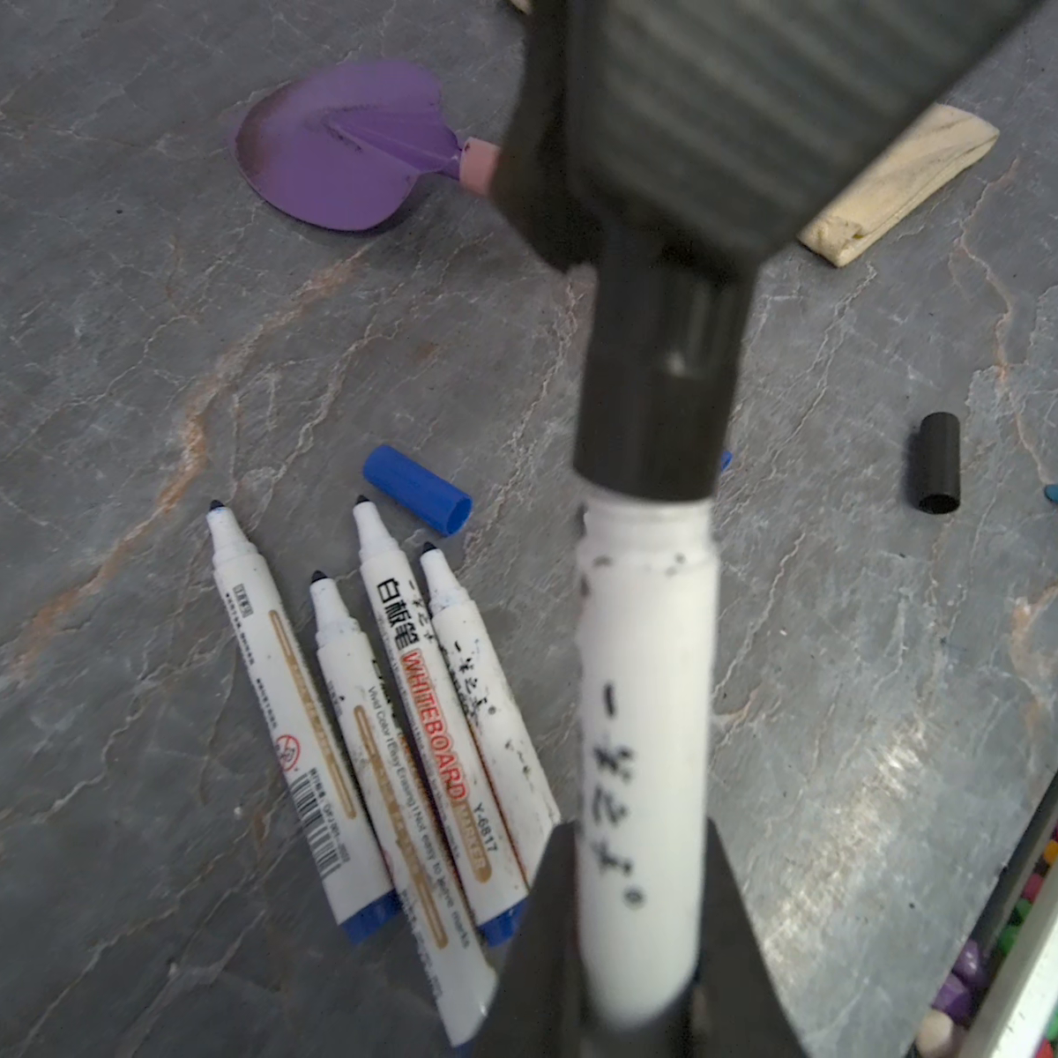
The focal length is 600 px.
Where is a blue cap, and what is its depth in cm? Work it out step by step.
Position in the image: (435, 501)
Endpoints: (368, 456), (465, 522)
Apparent size = sqrt((465 - 368)^2 + (522 - 456)^2) = 117 px
Physical size: about 3.7 cm
Depth = focal length * physical size / apparent size = 600 * 3.7 / 117 = 19.0 cm
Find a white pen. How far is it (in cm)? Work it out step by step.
Position in the image: (311, 758)
Endpoints: (214, 501), (375, 930)
Apparent size = sqrt((375 - 214)^2 + (930 - 501)^2) = 458 px
Physical size: about 12.3 cm
Depth = focal length * physical size / apparent size = 600 * 12.3 / 458 = 16.1 cm
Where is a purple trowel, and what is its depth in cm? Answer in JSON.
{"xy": [335, 145], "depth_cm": 22.8}
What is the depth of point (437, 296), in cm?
23.2
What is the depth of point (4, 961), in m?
0.14
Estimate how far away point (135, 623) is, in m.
0.18
